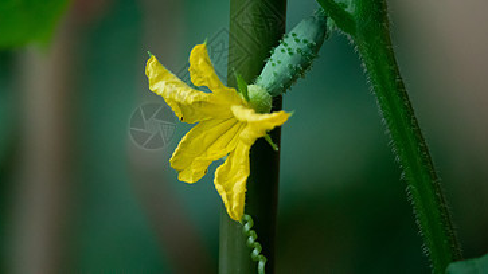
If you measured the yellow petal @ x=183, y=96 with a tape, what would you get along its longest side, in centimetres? 2.4 cm
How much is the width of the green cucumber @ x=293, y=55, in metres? 0.010 m
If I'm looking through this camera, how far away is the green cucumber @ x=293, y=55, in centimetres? 25.7 cm
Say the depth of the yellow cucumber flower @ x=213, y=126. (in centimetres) 25.9 cm
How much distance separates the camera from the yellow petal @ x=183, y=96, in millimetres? 249 mm
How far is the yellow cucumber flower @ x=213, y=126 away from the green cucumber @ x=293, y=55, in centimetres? 2.8 cm
